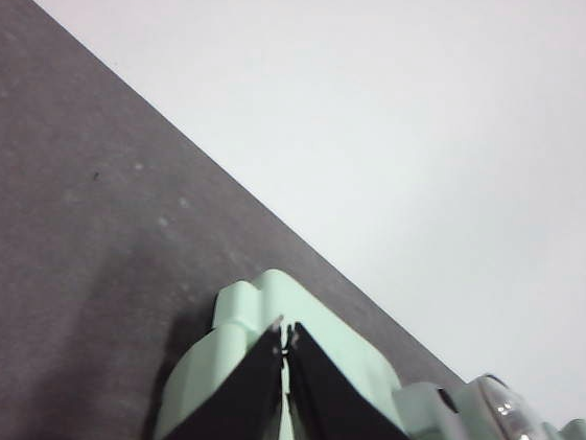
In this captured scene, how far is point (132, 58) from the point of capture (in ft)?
2.12

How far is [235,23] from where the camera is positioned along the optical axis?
637 mm

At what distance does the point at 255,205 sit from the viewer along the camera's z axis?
0.73 metres

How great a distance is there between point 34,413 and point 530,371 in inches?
39.80

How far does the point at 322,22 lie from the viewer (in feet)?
2.12

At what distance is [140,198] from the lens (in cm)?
47.1

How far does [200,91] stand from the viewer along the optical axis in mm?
675

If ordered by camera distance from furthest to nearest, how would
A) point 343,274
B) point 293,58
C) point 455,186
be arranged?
point 343,274
point 455,186
point 293,58

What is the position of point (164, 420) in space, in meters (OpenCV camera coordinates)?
(-0.075, 0.117, 0.275)

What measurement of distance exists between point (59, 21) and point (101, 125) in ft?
0.69

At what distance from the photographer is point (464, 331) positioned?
0.94m

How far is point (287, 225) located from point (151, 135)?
0.910 ft

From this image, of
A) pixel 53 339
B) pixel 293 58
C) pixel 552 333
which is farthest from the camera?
pixel 552 333

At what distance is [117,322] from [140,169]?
0.23 metres

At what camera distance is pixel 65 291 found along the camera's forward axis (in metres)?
0.31

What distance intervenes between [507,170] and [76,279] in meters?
0.68

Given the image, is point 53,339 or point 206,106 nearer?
point 53,339

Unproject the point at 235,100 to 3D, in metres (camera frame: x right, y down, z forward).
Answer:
(-0.083, -0.172, 0.686)

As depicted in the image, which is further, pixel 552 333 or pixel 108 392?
pixel 552 333

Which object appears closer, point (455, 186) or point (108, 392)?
point (108, 392)

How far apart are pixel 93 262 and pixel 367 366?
227 mm

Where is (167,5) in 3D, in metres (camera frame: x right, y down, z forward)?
(-0.163, -0.278, 0.620)

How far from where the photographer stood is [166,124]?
0.67m
